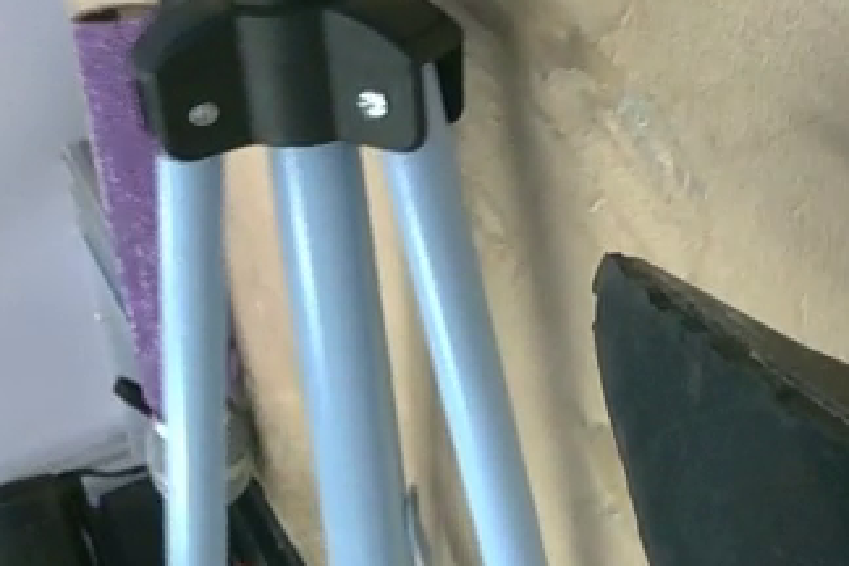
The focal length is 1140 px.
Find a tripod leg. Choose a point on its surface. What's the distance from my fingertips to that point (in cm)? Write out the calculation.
Where the fingertips would meet: pixel (258, 343), depth ≈ 14.8 cm
Tripod leg: pixel (318, 171), depth ≈ 21.6 cm
Forward = object depth - fingertip depth = 21.6 - 14.8 = 6.8 cm
Right of the fingertips ≈ 1.0 cm
Down from the fingertips ≈ -2.0 cm
Total distance = sqrt(forward^2 + right^2 + down^2) = sqrt(6.8^2 + 1.0^2 + (-2.0)^2) = 7.2 cm
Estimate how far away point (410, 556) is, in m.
0.241
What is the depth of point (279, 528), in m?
0.545
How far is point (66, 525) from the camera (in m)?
0.554
